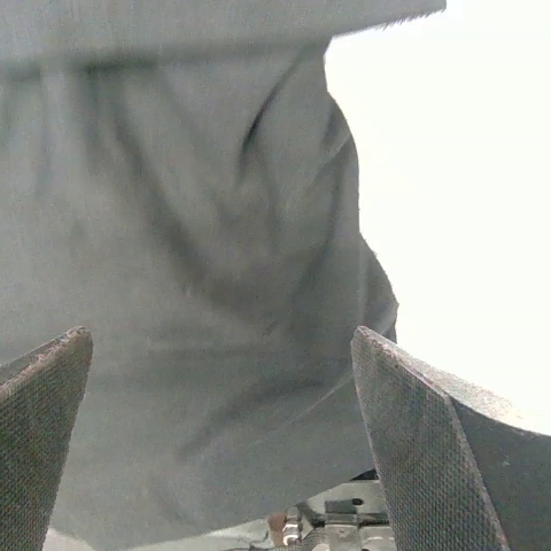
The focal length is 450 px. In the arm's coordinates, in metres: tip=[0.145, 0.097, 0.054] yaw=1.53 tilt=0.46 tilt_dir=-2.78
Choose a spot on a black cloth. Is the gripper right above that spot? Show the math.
Black cloth: at (202, 321)
Going straight down, the gripper lands at: (239, 285)
Offset right in the image ≈ -0.017 m
Offset up in the image ≈ -0.023 m
Image right, in the arm's axes = (cos(yaw), sin(yaw)) = (cos(1.53), sin(1.53)) = (0.041, 0.999)
Image up, in the arm's axes = (-sin(yaw), cos(yaw)) = (-0.999, 0.041)
Move = offset right × image right + offset up × image up = -0.017 × (0.041, 0.999) + (-0.023) × (-0.999, 0.041) = (0.022, -0.018) m
Target = tip + move = (0.145, 0.097) + (0.022, -0.018) = (0.167, 0.079) m
Length of the move = √(0.022² + (-0.018)²) = 0.028 m
Lined up (within 0.02 m)? 0.028 ≥ 0.02, so no
